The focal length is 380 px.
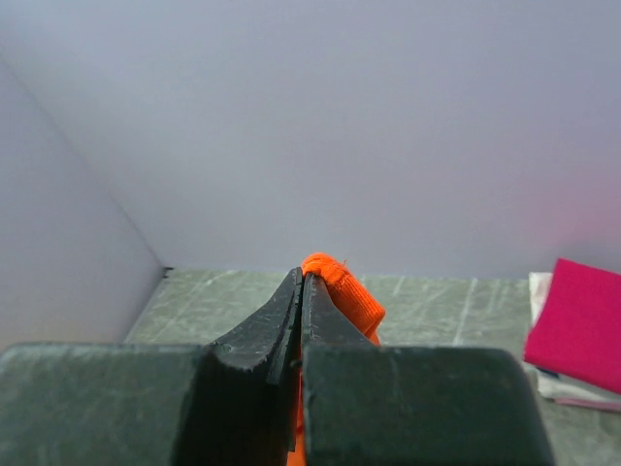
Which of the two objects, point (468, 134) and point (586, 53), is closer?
point (586, 53)

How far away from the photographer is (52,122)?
0.786m

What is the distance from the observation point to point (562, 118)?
540 mm

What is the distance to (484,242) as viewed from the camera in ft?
2.418

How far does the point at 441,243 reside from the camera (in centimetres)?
76.6

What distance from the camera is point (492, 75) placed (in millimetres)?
523

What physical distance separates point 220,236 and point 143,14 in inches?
19.17

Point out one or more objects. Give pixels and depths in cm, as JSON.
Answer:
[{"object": "pink shirt", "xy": [582, 320], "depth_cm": 59.7}]

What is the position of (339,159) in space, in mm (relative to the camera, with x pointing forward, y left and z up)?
(684, -37, 128)

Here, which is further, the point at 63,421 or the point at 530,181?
the point at 530,181

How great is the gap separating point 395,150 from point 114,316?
0.775 metres

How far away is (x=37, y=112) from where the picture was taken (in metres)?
0.756

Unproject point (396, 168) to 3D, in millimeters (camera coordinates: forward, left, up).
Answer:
(669, -137, 110)

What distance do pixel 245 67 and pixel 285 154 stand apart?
166mm

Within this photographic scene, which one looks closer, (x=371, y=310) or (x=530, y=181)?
(x=371, y=310)

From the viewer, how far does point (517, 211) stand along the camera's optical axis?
0.670 m

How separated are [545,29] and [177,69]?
1.797ft

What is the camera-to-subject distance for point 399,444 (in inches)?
1.14
